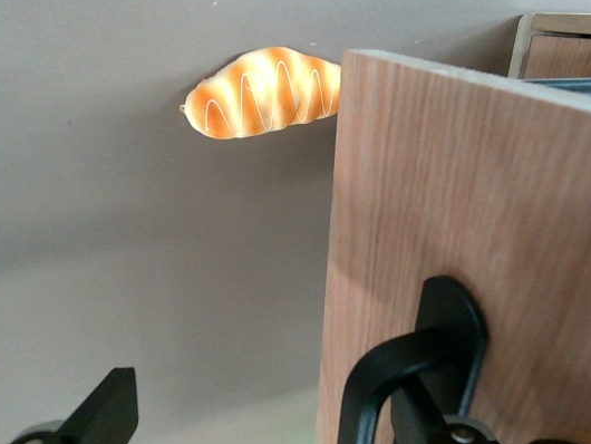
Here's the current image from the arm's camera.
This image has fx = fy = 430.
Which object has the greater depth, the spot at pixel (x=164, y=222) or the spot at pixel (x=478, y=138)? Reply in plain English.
The spot at pixel (x=164, y=222) is further away.
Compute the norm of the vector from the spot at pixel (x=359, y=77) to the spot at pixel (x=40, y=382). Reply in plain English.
About 401mm apart.
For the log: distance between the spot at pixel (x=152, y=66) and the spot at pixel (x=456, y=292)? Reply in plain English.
The distance is about 274mm.
